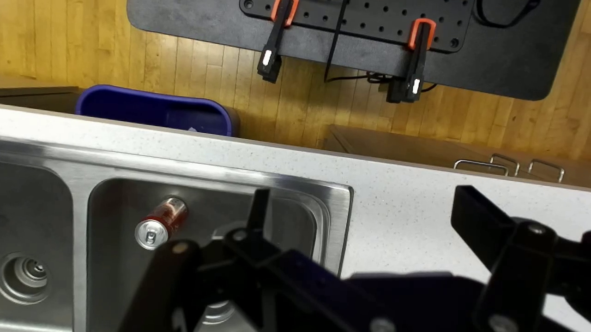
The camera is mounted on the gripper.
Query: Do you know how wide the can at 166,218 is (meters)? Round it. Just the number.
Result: 0.05
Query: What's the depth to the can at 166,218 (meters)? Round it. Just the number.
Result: 0.57
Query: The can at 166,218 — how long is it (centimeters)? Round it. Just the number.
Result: 11
